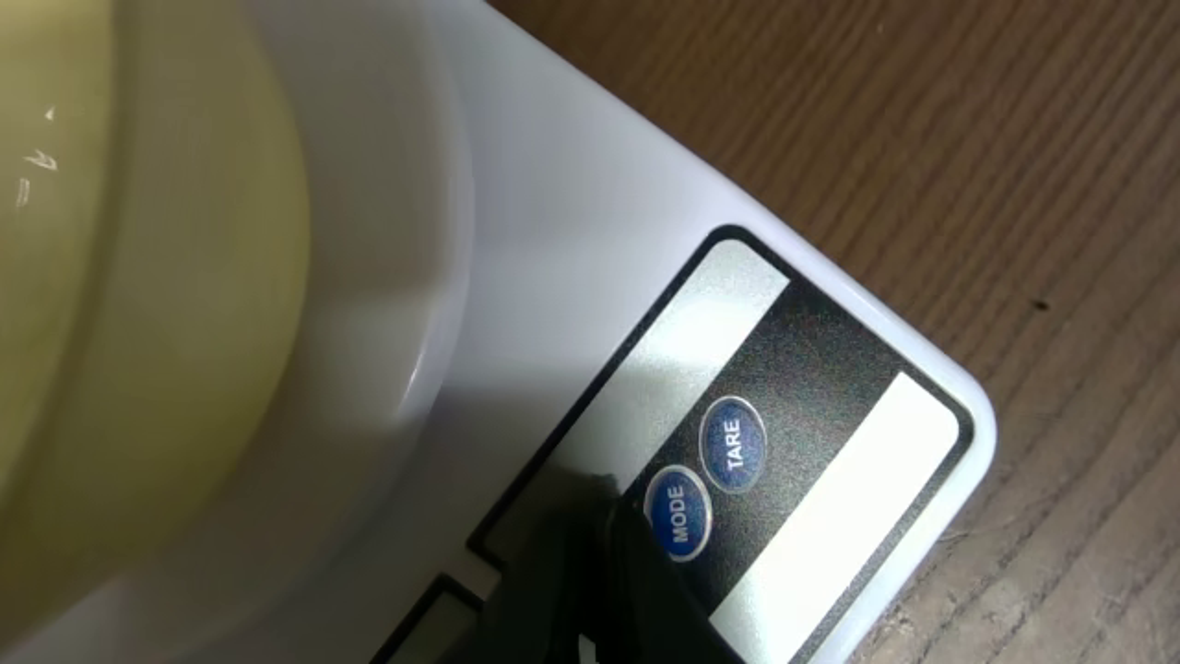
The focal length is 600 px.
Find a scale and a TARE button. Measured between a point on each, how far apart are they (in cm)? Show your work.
Scale: at (683, 362), depth ≈ 9.7 cm
TARE button: at (731, 426), depth ≈ 9.6 cm
Difference in the image plane ≈ 1.3 cm
Depth difference = 9.7 - 9.6 = 0.1 cm
Total distance = sqrt(difference in the image plane^2 + depth difference^2) = sqrt(1.3^2 + 0.1^2) = 1.3 cm
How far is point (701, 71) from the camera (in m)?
0.12
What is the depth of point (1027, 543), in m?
0.11
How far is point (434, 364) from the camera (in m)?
0.09
